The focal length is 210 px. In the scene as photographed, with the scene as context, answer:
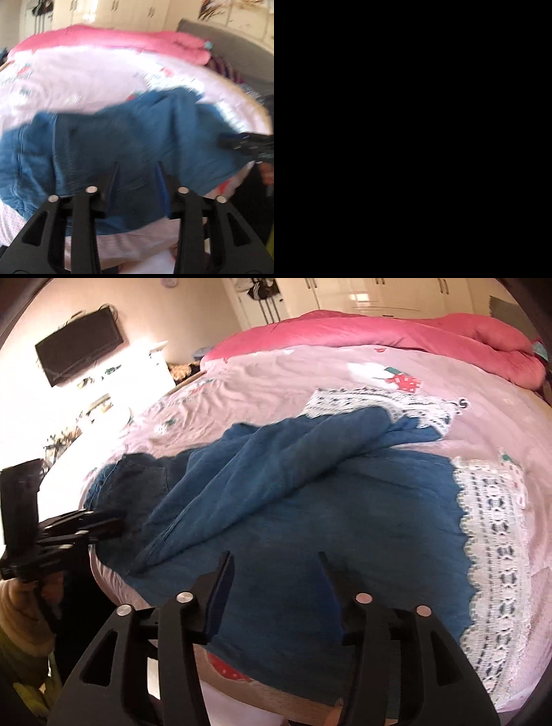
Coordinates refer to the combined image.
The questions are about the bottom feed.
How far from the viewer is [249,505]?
0.164 metres

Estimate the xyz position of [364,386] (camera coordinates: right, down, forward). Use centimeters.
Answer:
(15.1, -20.0, 29.3)

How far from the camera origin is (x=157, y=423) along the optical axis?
0.462 metres

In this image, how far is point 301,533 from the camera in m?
0.143

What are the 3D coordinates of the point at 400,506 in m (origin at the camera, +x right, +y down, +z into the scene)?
(0.090, 0.001, 0.131)

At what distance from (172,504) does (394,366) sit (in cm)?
48.3

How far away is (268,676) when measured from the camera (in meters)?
0.092

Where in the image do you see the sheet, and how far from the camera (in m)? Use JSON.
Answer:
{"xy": [259, 392], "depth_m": 0.382}

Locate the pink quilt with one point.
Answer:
(397,333)

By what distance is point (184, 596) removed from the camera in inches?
2.90

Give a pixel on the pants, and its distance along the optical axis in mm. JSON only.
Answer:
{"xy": [310, 519], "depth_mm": 147}

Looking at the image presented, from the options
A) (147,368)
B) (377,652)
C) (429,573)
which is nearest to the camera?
(377,652)

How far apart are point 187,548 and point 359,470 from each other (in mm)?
155

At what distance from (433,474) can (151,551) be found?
0.829 ft

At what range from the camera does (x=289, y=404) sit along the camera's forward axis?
0.310 m

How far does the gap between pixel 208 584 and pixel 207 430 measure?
0.314 metres

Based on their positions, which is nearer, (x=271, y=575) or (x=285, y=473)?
(x=271, y=575)

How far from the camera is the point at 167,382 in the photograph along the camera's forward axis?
4.584ft

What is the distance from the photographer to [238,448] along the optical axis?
188 mm

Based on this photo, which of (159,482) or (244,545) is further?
(159,482)
